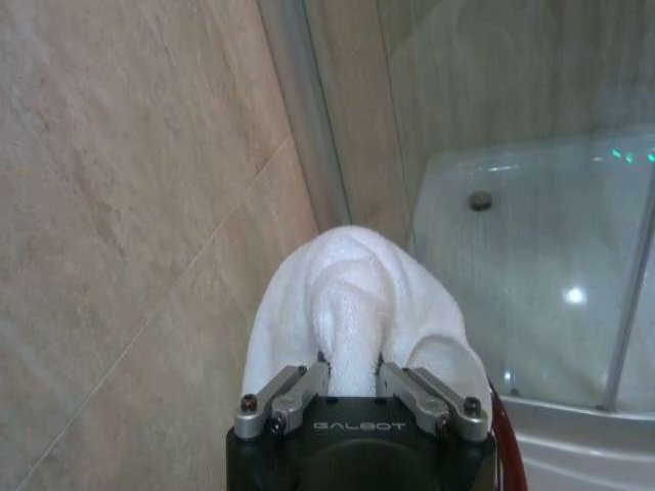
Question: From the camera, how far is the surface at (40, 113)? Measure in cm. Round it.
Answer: About 20 centimeters from the camera.

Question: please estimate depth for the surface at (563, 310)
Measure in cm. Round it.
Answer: I'd say 43 centimeters.

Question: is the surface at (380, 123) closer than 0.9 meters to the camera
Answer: Yes

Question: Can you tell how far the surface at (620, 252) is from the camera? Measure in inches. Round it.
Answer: It's 15 inches away.

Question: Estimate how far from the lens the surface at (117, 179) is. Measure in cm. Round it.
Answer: 23 centimeters.

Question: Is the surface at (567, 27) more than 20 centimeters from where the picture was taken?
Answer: Yes

